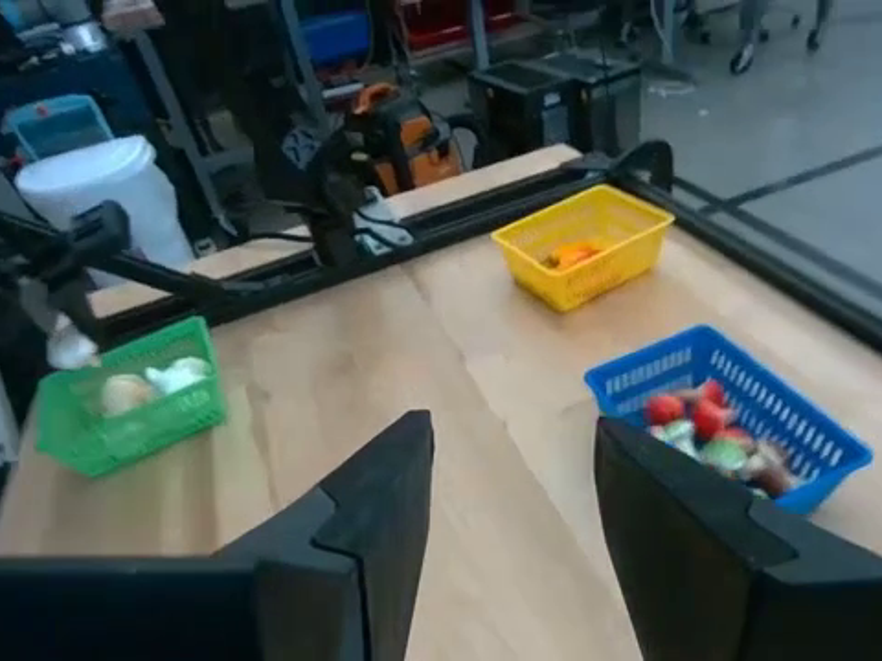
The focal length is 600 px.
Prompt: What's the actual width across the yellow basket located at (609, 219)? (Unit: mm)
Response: About 165 millimeters.

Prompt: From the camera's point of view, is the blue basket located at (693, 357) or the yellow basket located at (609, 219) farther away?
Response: The yellow basket.

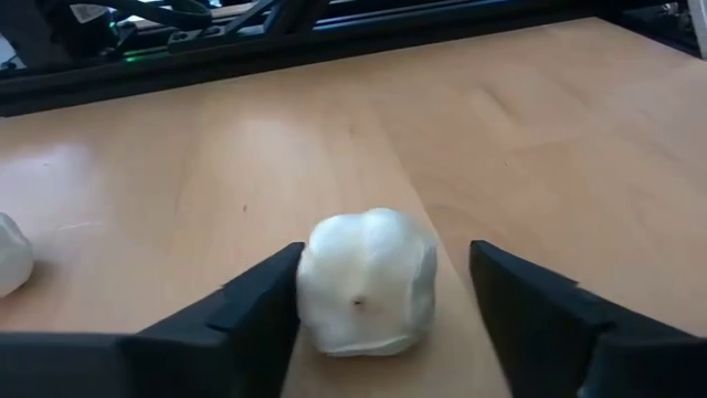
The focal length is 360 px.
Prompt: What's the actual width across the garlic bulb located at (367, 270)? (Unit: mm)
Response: About 33 millimeters.

